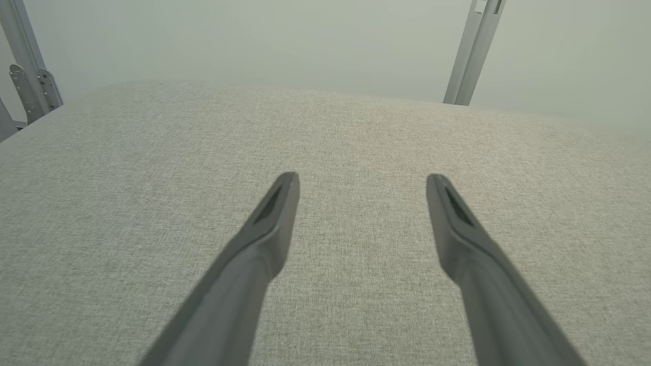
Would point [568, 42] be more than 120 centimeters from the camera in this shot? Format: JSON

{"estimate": false}

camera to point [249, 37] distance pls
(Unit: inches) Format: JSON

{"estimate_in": 27.4}

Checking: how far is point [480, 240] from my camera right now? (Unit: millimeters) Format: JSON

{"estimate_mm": 74}

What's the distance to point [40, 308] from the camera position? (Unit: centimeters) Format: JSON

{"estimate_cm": 18.4}

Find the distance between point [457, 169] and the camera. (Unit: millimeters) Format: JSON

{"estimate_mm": 301}

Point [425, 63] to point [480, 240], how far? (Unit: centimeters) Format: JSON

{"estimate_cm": 72.7}

